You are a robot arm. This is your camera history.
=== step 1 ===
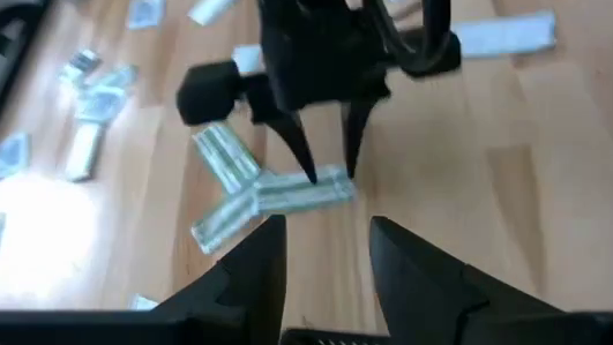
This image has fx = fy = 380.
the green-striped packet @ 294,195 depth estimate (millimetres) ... 324
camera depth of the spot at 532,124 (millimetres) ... 291
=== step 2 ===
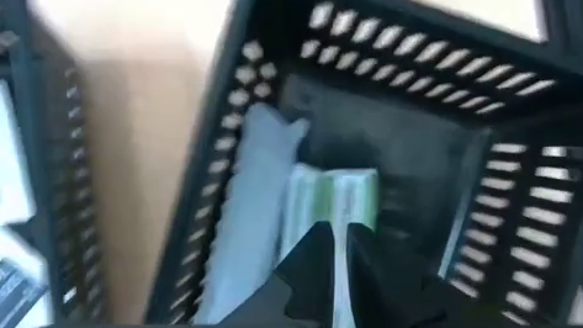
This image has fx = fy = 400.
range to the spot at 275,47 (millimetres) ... 141
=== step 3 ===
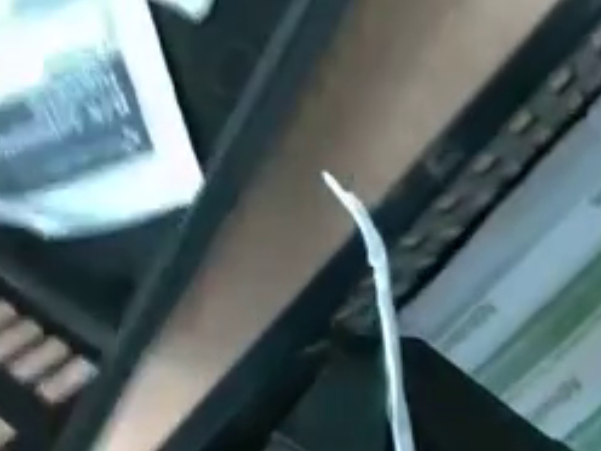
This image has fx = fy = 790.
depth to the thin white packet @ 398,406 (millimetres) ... 85
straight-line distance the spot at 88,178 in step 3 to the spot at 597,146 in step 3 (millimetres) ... 97
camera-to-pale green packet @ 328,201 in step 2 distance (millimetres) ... 155
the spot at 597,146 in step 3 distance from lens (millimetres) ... 129
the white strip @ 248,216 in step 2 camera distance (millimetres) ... 149
